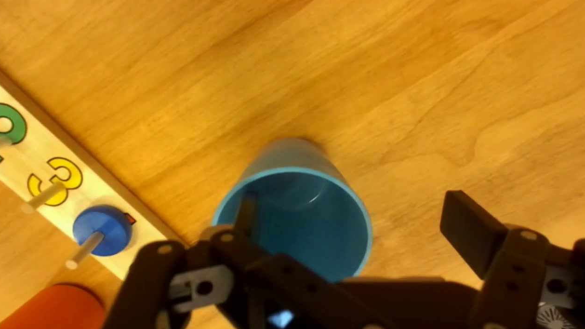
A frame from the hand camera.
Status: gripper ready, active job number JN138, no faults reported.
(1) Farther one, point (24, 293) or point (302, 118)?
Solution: point (24, 293)
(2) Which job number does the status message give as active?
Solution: The active job number is JN138.
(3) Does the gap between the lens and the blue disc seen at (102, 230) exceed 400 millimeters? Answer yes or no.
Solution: no
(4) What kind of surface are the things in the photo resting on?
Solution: A wooden surface
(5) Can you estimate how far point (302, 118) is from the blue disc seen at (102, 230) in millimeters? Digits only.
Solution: 156
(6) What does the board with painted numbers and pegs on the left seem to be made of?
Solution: Light-coloured wood
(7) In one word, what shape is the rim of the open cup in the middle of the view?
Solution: Round
